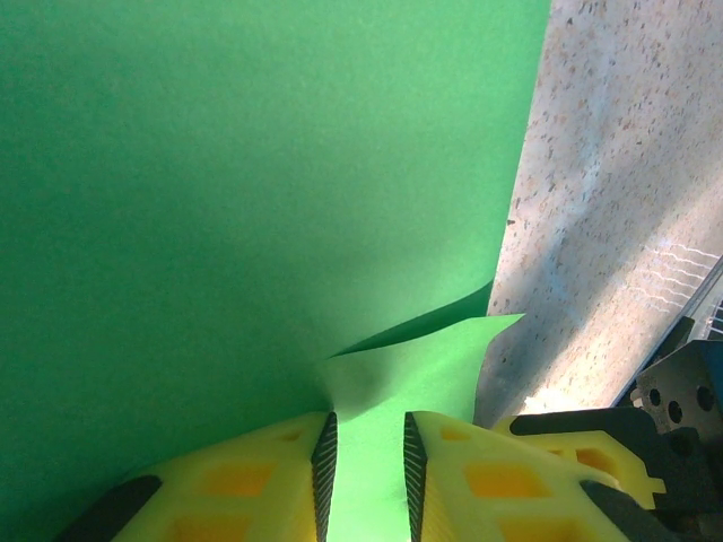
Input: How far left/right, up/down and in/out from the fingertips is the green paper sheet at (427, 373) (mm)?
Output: Travel 15 millimetres right, 0 millimetres up and 19 millimetres forward.
